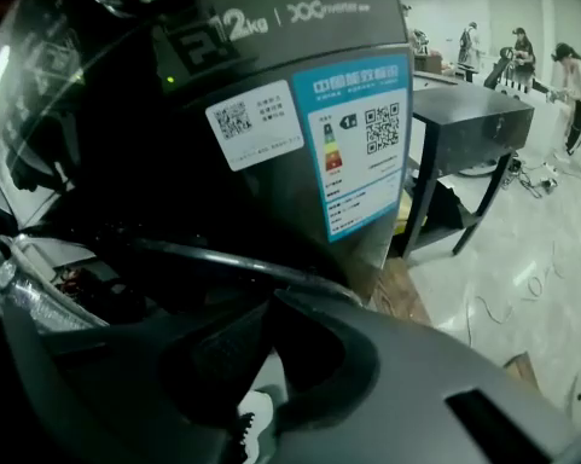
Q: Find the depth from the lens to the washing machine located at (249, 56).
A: 2.0 inches
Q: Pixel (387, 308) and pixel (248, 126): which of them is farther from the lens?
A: pixel (387, 308)
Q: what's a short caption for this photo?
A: gripper up close to a dark washing machine
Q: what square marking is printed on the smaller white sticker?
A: a black and white qr code
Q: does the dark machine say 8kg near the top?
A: no, it says 12kg
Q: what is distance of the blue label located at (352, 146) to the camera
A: 3.6 inches
